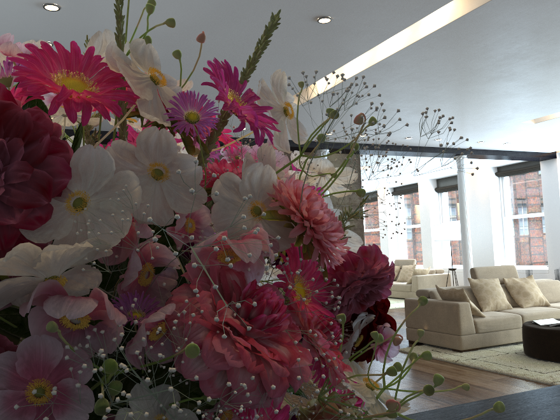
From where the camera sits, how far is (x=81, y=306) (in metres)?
0.28

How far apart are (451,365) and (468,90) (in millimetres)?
3043

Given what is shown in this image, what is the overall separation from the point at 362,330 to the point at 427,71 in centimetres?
550

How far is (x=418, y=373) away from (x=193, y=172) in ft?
18.8

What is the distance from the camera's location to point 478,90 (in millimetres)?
6434

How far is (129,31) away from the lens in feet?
14.1

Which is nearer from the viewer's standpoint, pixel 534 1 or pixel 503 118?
pixel 534 1

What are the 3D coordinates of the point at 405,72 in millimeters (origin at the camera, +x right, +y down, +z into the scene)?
(1248, -1369, 5666)

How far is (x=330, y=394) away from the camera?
50cm

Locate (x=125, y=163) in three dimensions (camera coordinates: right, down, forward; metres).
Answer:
(-0.10, -0.03, 0.36)

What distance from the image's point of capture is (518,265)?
1257 centimetres

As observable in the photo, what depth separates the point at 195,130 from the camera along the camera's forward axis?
367mm

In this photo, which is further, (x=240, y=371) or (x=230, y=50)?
(x=230, y=50)

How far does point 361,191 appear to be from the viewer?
469 millimetres

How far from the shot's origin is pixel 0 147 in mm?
320

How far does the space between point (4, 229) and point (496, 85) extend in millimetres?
6640

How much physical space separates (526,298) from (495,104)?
259cm

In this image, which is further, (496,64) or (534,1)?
(496,64)

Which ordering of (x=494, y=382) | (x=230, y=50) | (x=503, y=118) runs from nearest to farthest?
(x=230, y=50), (x=494, y=382), (x=503, y=118)

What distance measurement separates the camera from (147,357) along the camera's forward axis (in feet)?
1.16

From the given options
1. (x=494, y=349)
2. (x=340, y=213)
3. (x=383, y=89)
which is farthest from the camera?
(x=494, y=349)

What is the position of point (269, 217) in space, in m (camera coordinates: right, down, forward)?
(-0.01, 0.01, 0.39)

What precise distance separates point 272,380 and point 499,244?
13604 millimetres
